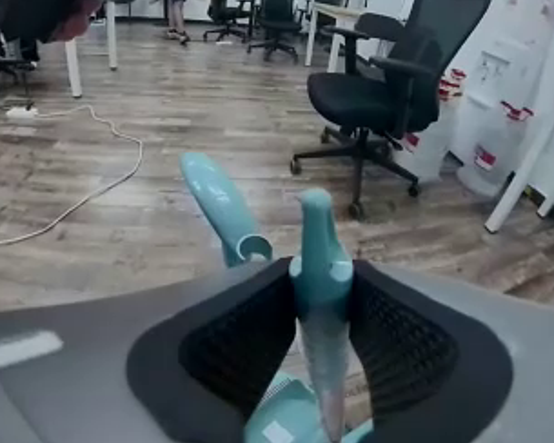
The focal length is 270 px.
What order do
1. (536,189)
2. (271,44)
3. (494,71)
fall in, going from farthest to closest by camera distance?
(271,44) > (536,189) > (494,71)

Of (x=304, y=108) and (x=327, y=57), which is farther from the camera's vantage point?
(x=327, y=57)

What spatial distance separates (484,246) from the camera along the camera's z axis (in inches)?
41.67

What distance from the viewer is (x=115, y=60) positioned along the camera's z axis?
6.908 feet

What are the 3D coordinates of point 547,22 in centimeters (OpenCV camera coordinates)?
(145.8, -95.6, 76.5)

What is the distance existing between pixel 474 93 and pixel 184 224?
1.73 metres

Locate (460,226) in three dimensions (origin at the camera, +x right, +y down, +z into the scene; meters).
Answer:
(0.846, 0.067, 1.143)

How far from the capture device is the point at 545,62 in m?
0.91

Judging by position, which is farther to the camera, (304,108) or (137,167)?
(304,108)

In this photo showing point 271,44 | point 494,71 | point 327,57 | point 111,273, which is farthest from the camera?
point 327,57

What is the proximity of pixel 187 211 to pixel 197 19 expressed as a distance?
454.0cm

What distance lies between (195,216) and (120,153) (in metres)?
0.61

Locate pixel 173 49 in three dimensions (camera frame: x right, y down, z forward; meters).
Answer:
(-1.290, -1.892, 2.721)

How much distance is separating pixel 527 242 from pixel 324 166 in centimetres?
111.5

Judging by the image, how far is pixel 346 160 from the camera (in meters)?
1.47

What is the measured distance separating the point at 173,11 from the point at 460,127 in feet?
12.16

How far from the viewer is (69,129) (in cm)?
141.4

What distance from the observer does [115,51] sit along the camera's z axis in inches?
80.66

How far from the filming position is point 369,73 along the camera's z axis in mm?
1494

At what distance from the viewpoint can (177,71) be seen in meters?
2.23

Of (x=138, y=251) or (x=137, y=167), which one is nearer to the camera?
(x=138, y=251)

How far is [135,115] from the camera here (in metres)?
1.61

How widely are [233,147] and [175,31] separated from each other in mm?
2904
